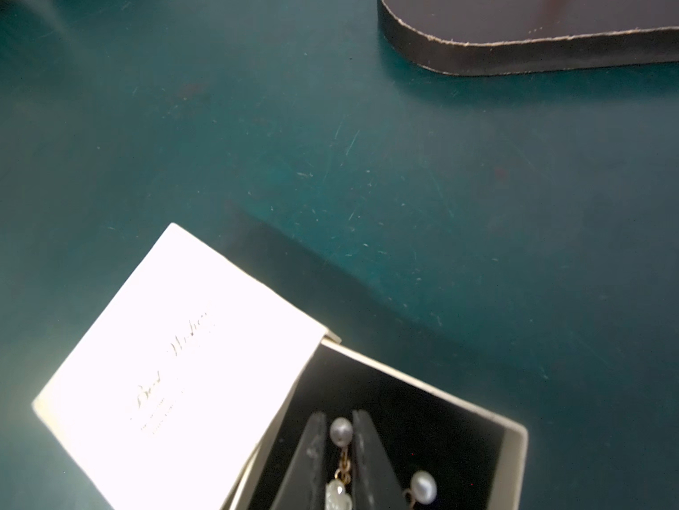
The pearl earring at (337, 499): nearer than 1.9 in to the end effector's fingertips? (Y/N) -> Y
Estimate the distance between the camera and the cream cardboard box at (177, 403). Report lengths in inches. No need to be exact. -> 4 in
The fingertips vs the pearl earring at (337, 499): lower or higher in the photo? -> higher
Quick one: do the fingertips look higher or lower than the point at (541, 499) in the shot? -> higher
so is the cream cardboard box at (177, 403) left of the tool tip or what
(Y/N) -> Y
